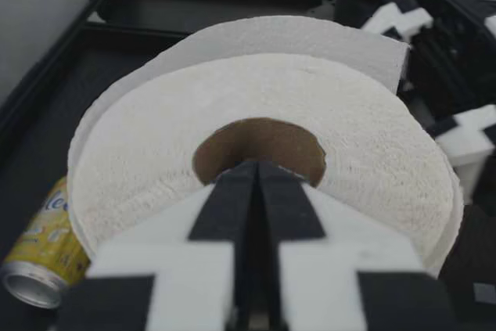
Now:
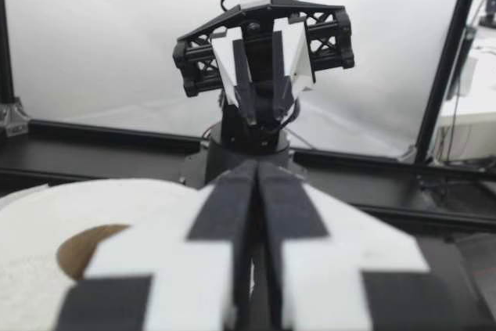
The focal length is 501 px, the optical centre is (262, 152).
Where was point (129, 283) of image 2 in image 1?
on the gripper
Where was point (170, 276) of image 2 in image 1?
on the gripper
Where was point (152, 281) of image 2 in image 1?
on the gripper
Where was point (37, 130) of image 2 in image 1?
out of view
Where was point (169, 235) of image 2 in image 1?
on the gripper
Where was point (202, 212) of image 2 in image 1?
on the gripper
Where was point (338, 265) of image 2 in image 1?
on the gripper
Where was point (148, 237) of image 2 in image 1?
on the gripper
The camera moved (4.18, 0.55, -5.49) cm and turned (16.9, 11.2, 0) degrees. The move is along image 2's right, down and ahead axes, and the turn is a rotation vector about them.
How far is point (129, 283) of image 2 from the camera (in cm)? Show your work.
In image 1: it moves with the camera, so can't triangulate
Estimated depth ≈ 6.3 cm
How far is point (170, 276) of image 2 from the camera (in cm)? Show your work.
In image 1: it moves with the camera, so can't triangulate
Estimated depth ≈ 6.4 cm
